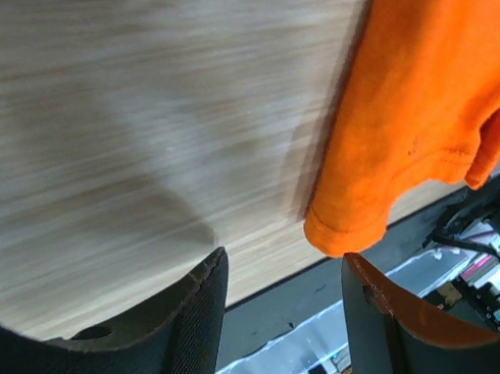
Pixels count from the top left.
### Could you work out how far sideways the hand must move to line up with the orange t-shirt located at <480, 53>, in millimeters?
Right by 69 mm.

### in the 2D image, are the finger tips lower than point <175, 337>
No.

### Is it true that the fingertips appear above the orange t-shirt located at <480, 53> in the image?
No.

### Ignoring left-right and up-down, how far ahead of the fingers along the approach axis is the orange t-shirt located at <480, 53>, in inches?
About 2.0 in.

